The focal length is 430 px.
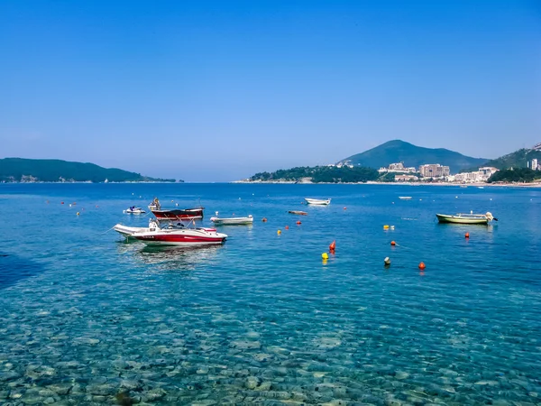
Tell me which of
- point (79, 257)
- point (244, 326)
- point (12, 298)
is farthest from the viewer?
point (79, 257)

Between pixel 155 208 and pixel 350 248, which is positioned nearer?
pixel 350 248

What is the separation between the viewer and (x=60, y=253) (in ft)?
129

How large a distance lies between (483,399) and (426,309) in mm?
8920

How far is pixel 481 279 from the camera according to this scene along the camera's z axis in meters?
29.4

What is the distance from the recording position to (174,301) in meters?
23.7

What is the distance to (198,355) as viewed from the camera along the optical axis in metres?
16.3

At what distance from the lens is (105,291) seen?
1009 inches

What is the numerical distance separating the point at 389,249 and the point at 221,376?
3092 cm

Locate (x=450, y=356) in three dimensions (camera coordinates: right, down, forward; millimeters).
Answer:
(6900, 5897, 16344)

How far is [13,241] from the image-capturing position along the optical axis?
46781 mm

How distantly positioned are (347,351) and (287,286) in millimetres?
10497

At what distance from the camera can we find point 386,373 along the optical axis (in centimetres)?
1495

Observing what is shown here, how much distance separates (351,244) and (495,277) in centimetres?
1760

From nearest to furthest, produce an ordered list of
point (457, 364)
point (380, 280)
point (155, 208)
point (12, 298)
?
point (457, 364), point (12, 298), point (380, 280), point (155, 208)

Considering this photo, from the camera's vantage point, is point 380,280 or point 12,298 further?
point 380,280

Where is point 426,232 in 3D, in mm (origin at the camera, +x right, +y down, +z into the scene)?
(20801, 3896, 56656)

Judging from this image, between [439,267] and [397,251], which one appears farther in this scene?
[397,251]

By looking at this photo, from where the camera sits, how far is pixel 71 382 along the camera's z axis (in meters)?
14.1

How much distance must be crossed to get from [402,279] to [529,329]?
34.0ft

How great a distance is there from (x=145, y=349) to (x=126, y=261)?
67.4 feet

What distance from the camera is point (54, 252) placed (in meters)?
39.9

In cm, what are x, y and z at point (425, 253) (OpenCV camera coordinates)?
(1462, 473, 4028)
